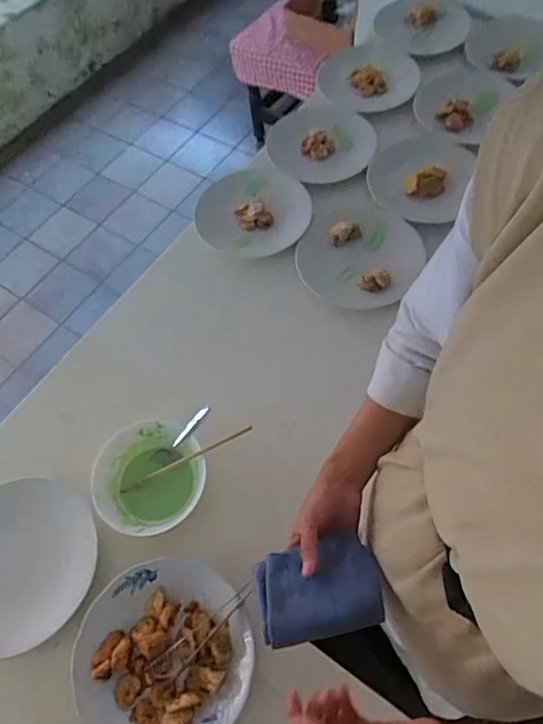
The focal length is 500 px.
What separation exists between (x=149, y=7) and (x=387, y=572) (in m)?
2.711

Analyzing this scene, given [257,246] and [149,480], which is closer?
[149,480]

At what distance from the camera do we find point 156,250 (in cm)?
192.2

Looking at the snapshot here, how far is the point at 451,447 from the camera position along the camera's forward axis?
0.332 metres

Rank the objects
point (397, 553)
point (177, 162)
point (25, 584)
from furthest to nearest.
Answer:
point (177, 162), point (25, 584), point (397, 553)

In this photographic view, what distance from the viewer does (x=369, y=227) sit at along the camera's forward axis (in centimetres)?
83.1

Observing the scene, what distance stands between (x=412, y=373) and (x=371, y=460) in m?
0.101

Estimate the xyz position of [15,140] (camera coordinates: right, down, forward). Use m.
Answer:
(-1.120, -0.971, 2.196)

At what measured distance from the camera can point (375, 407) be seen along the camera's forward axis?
522 mm

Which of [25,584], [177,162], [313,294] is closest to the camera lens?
[25,584]

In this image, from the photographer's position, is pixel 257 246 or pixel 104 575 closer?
pixel 104 575

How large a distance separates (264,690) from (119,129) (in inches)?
87.67

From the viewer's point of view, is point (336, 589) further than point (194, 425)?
No

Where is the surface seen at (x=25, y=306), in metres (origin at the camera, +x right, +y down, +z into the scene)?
(-0.822, -0.184, 1.674)

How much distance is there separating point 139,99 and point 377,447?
225.3 centimetres

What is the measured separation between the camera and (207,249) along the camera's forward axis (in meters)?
0.839

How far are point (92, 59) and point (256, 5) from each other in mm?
802

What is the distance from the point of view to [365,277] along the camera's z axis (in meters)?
0.776

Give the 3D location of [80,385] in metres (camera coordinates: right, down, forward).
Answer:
(-0.302, 0.037, 0.794)

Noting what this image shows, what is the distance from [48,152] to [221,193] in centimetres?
164.8

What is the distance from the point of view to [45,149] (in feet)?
7.175

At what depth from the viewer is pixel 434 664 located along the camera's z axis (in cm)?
45.0

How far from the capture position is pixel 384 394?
511mm
